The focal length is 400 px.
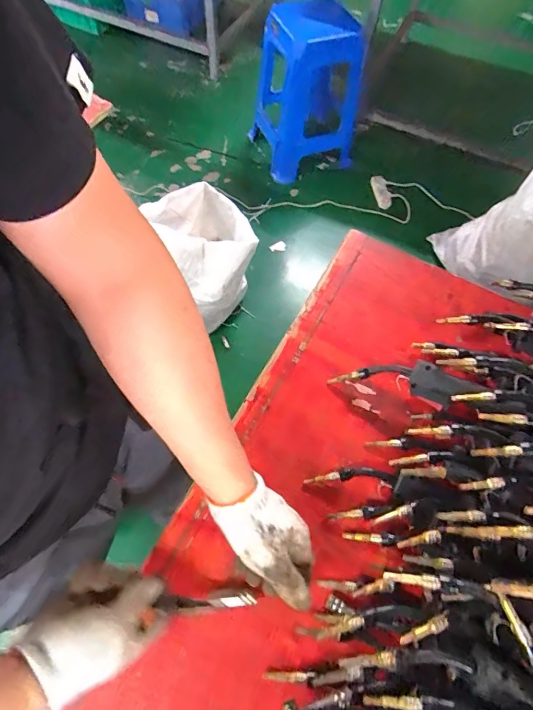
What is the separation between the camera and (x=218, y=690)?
0.439 m

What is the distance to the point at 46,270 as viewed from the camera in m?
0.283

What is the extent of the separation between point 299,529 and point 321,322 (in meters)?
0.338

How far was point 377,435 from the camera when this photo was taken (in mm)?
575

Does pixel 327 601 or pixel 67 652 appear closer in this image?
pixel 67 652

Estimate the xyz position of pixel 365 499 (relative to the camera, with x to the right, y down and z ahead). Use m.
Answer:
(0.136, 0.200, 0.547)

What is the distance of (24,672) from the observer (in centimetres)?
33.8

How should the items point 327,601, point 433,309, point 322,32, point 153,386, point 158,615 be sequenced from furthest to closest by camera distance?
point 322,32 > point 433,309 > point 327,601 > point 158,615 > point 153,386

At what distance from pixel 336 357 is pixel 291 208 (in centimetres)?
125.0

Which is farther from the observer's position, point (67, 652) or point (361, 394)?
point (361, 394)

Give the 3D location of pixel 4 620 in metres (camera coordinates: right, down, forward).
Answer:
(-0.297, 0.301, 0.449)

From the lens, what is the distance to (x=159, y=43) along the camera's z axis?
2.212 meters

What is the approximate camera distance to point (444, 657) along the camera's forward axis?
362 millimetres

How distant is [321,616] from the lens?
0.462 m

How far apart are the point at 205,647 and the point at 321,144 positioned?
192.4cm

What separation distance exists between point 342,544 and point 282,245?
1.381m

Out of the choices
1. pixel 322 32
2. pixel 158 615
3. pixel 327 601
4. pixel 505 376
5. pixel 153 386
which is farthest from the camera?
pixel 322 32

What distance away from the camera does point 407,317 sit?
25.53 inches

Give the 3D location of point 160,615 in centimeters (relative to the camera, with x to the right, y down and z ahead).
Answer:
(-11.3, 27.8, 42.2)

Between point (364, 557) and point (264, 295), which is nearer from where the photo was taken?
point (364, 557)

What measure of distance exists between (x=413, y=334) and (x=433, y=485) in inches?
9.30

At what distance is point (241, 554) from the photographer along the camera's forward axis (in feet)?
1.279

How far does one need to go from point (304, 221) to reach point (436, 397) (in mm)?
1279
